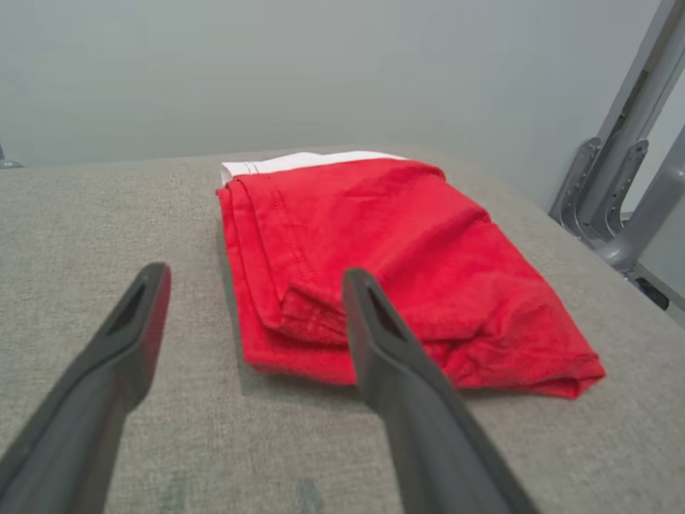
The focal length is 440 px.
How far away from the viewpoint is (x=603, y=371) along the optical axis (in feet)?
0.701

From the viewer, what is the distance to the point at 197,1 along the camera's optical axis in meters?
0.513

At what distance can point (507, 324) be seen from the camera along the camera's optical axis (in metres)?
0.200

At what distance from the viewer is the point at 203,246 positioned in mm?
253

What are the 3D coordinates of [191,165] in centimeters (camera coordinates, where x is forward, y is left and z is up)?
(35.5, 12.8, 7.9)

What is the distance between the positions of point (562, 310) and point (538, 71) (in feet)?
2.073

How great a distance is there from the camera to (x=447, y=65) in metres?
0.679

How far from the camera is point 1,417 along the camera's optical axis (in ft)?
0.489

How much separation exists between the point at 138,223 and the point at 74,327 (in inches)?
3.68

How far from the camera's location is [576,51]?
73.2cm

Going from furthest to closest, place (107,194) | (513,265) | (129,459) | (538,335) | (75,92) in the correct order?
1. (75,92)
2. (107,194)
3. (513,265)
4. (538,335)
5. (129,459)

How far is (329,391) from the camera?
190mm

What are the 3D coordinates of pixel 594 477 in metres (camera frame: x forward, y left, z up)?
(0.184, -0.096, -0.085)

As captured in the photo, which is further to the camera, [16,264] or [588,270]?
[588,270]

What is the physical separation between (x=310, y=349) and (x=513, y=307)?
0.094 metres

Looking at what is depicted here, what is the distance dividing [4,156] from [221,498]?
636 millimetres

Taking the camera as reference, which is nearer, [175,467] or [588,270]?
[175,467]

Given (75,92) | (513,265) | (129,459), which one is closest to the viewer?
(129,459)

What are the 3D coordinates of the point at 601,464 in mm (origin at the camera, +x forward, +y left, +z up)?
(190, -102, -82)

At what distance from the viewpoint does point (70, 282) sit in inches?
8.27

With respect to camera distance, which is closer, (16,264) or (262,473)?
(262,473)

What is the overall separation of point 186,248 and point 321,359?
0.123m

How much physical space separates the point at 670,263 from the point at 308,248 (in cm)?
76.6
